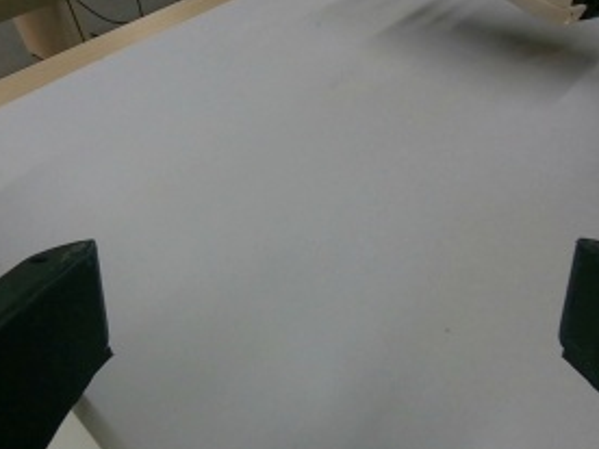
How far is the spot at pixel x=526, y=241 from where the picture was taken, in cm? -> 23.1 centimeters
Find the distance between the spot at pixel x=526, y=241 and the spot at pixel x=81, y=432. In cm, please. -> 21.3 centimeters
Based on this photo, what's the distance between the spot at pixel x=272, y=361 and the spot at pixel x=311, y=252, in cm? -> 6.1 centimeters
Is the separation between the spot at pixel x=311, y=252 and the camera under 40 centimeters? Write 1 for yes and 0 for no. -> 1
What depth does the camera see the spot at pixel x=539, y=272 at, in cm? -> 21.8 centimeters
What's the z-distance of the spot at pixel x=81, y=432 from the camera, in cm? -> 17.7 centimeters
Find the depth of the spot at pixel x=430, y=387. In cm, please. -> 18.2 centimeters
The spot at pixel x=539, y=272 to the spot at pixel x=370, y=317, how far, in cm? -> 8.3 centimeters
